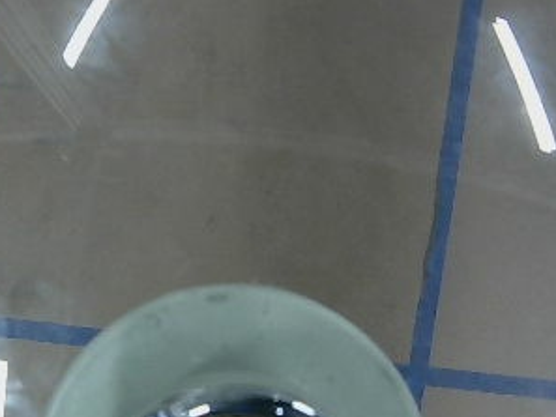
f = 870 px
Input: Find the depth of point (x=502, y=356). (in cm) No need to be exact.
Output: Maybe 46 cm.
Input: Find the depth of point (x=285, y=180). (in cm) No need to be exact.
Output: Maybe 43 cm.
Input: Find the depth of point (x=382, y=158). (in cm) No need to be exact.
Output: Maybe 44 cm.
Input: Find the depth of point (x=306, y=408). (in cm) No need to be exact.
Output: Maybe 14 cm.
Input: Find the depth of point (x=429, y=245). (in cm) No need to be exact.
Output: Maybe 45 cm.
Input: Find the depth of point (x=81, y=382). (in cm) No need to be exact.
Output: Maybe 17 cm.
